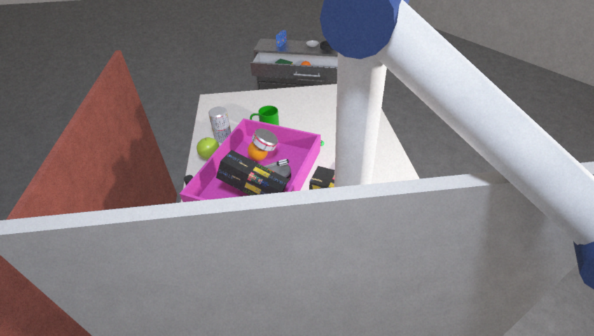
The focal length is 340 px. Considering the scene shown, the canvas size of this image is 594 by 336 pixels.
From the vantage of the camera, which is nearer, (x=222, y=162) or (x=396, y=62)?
(x=396, y=62)

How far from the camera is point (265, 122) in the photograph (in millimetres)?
1255

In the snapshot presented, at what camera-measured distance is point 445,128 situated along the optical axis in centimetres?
234.8

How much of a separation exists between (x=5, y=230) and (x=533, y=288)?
0.786 metres

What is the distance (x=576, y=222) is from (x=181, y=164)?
205.7 cm

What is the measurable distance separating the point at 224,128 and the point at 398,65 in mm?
938

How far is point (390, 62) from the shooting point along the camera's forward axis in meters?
0.359

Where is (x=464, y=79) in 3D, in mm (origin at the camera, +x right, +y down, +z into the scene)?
(168, -89, 336)

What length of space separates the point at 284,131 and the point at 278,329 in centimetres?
73.5

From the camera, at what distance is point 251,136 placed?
1.278 meters

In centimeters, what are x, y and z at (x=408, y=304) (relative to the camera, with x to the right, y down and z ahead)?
(19.5, 23.7, 58.6)

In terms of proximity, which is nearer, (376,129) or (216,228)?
(216,228)

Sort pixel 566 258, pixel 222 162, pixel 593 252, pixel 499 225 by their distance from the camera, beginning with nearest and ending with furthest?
pixel 593 252, pixel 499 225, pixel 566 258, pixel 222 162

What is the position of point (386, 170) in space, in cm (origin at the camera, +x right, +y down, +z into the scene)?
(30.1, 0.8, 113.3)

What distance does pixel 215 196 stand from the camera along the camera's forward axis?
1.059 metres

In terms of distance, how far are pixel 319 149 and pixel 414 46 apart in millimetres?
862

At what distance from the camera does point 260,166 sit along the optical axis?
101.1 centimetres

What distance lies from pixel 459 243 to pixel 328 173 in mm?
442

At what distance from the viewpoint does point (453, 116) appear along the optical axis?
35.4 centimetres

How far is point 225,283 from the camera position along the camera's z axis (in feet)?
1.531

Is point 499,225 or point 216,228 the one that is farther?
point 499,225

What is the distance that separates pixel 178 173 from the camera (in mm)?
2073

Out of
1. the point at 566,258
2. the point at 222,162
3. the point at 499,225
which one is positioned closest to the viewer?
the point at 499,225
